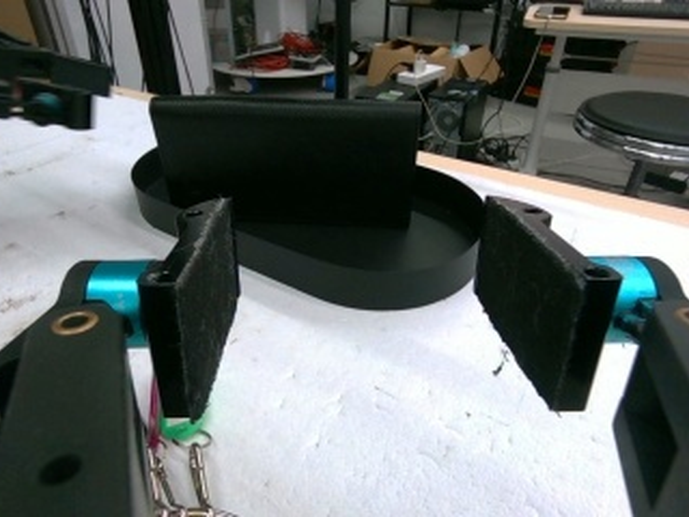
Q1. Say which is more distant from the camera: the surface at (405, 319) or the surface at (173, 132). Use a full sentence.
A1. Between the surface at (173, 132) and the surface at (405, 319), the one that lies farther from the camera is the surface at (173, 132).

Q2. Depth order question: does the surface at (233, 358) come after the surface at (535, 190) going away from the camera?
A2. no

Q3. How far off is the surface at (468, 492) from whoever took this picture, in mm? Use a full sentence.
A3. The camera's distance to the surface at (468, 492) comes out to 194 millimeters.

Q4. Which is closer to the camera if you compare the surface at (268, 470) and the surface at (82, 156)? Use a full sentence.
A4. Of the surface at (82, 156) and the surface at (268, 470), the one nearer the lens is the surface at (268, 470).

